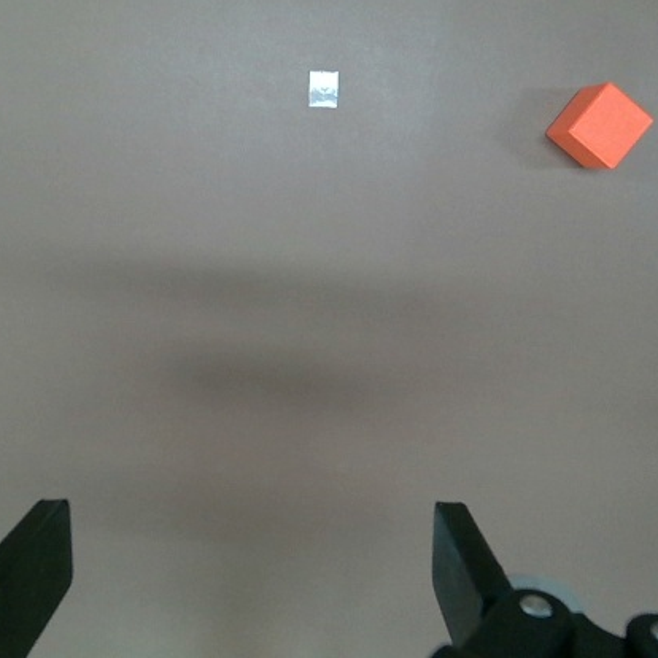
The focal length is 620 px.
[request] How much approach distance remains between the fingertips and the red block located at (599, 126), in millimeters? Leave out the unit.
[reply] 335
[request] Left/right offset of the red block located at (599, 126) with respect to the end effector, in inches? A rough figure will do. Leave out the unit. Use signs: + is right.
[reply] 10
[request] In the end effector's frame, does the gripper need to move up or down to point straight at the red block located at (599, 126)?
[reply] up
